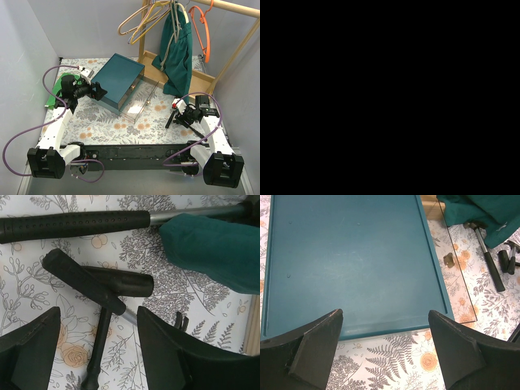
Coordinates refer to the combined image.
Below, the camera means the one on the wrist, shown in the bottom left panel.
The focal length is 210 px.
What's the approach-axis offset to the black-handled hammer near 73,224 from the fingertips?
0.062 meters.
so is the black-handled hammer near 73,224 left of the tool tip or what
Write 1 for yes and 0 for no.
1
